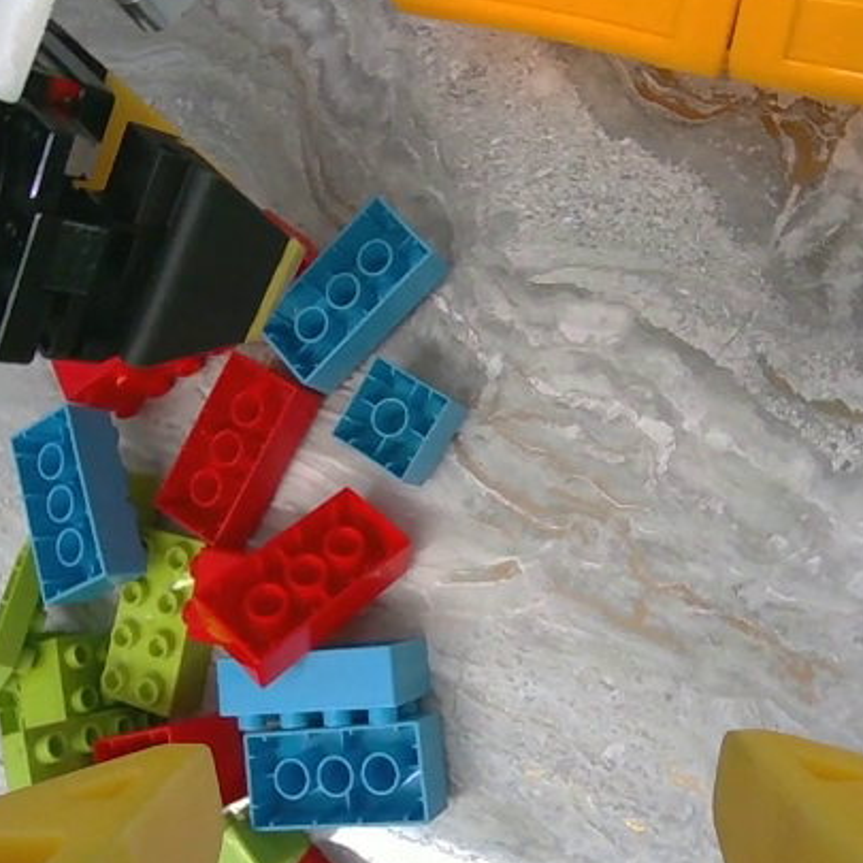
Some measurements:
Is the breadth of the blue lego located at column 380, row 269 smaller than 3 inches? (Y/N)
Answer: Y
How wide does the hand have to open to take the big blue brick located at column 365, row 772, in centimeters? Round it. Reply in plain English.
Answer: The width across the big blue brick located at column 365, row 772 works out to 3 centimeters.
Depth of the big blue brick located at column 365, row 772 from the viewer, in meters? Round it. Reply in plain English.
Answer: From the lens, the big blue brick located at column 365, row 772 is about 0.26 meters away.
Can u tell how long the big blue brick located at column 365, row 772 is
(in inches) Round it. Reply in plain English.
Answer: The estimate for the length of the big blue brick located at column 365, row 772 is 3 inches.
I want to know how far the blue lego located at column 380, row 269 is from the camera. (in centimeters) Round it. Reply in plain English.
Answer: The blue lego located at column 380, row 269 appears at a camera distance of 29 centimeters.
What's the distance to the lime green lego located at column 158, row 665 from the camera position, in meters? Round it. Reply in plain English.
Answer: From where the picture was taken, the lime green lego located at column 158, row 665 is about 0.30 meters away.
